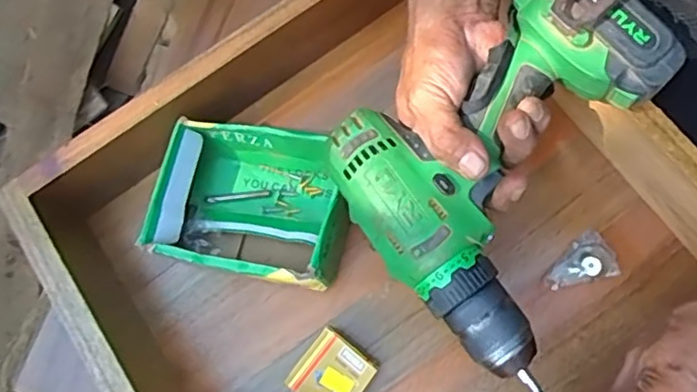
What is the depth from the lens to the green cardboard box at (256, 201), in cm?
45.0
